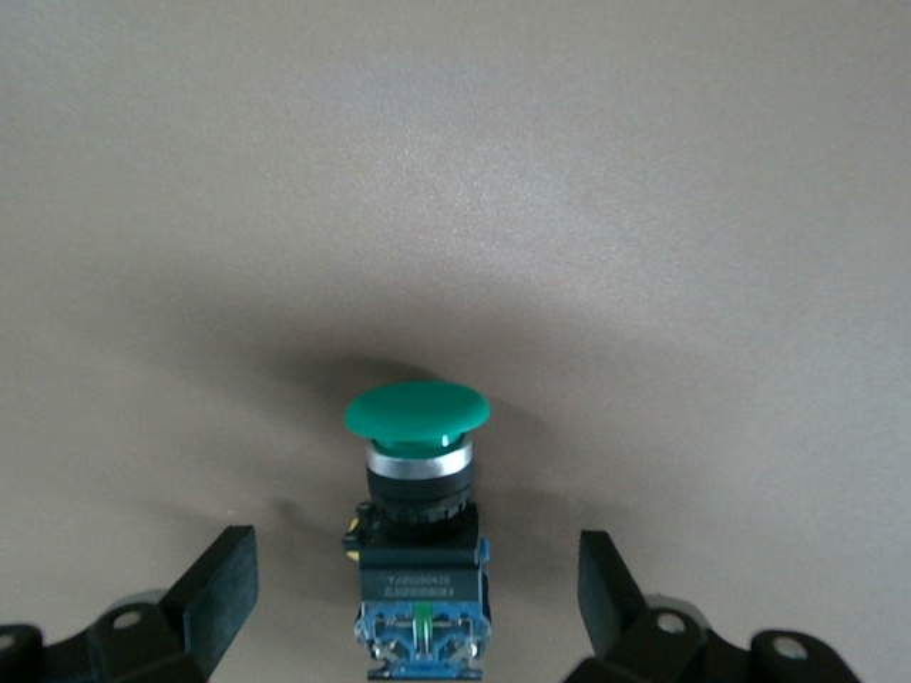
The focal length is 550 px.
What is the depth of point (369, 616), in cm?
14.6
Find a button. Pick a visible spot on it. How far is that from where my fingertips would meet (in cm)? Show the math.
Where the fingertips would meet: at (422, 544), depth ~ 16.4 cm
Button: at (416, 417), depth ~ 13.9 cm
Ahead = object depth - fingertip depth = 13.9 - 16.4 = -2.5 cm
Right of the fingertips ~ 0.0 cm
Down from the fingertips ~ -4.1 cm
Total distance = sqrt(ahead**2 + right**2 + down**2) = sqrt((-2.5)**2 + 0.0**2 + (-4.1)**2) = 4.8 cm
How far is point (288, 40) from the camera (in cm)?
15.7
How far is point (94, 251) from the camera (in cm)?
16.5
